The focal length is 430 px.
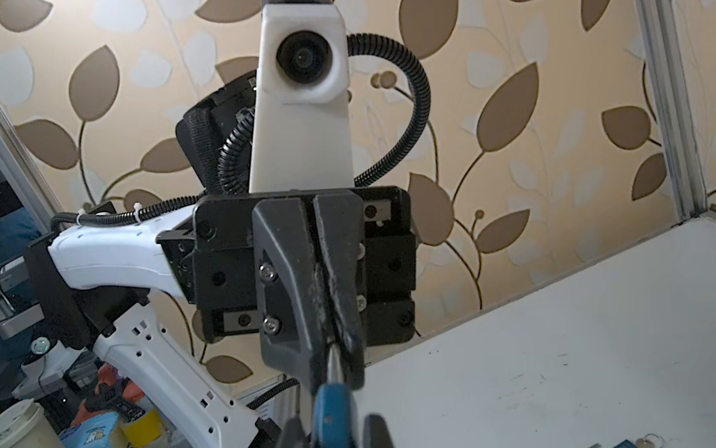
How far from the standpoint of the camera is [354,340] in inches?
5.06

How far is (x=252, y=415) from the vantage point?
506 mm

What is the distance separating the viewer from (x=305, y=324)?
0.441ft

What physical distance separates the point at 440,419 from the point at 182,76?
614mm

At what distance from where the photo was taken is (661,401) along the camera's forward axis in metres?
0.520

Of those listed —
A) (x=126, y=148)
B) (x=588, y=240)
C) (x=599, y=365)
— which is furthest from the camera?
(x=588, y=240)

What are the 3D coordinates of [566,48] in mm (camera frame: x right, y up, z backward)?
(343, 275, -715)

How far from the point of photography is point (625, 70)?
29.09 inches

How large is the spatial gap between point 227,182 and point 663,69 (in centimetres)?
77.2

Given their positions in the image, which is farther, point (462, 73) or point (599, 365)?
point (462, 73)

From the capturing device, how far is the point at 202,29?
0.639 m

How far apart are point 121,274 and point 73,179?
16.91 inches

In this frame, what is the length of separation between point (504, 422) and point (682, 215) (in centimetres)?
52.9

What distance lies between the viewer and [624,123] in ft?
2.520

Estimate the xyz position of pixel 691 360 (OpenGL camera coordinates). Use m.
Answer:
(0.398, -0.150, -0.548)

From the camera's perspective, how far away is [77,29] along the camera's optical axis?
0.620m

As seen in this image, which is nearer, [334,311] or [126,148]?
[334,311]

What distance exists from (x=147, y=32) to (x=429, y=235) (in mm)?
564

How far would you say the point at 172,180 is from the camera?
70.7cm

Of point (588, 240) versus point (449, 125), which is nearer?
point (449, 125)

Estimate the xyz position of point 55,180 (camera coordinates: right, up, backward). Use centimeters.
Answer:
(-50.3, 7.0, -68.6)

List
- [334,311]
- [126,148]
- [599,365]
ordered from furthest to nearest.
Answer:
1. [126,148]
2. [599,365]
3. [334,311]
